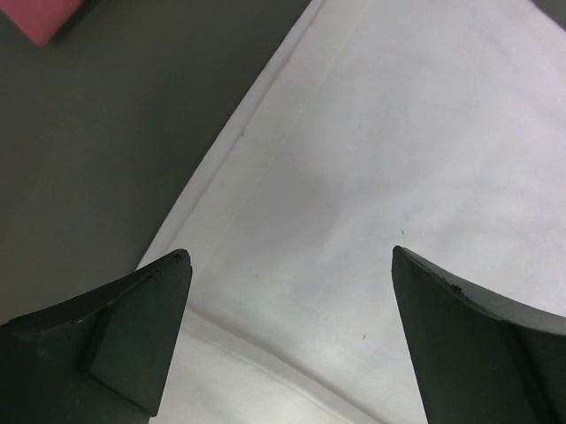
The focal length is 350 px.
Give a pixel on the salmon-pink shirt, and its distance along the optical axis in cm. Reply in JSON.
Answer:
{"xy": [44, 18], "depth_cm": 14.0}

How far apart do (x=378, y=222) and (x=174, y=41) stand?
0.142m

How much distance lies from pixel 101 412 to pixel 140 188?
0.368 feet

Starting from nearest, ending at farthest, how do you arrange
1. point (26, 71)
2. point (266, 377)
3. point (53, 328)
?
point (53, 328) < point (26, 71) < point (266, 377)

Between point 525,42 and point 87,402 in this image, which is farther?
point 525,42

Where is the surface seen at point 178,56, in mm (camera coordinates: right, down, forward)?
(-53, -76, 167)

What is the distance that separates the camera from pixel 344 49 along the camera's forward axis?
181 mm

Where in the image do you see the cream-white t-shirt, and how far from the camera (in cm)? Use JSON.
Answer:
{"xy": [398, 159], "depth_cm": 19.4}

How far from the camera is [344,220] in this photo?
0.192 m

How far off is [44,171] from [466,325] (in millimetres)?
185

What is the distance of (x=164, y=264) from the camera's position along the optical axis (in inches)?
4.76

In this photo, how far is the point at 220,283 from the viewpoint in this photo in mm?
184

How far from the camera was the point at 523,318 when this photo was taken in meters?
0.073

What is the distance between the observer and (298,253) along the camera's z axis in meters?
0.190

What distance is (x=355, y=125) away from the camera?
0.187 metres

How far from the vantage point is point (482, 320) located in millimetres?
77

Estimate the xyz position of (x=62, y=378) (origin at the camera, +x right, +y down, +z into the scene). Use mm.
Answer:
(-44, 33, 67)

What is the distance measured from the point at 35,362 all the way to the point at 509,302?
0.344ft

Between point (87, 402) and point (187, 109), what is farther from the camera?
point (187, 109)

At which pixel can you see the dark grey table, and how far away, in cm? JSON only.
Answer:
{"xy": [107, 132], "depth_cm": 16.6}
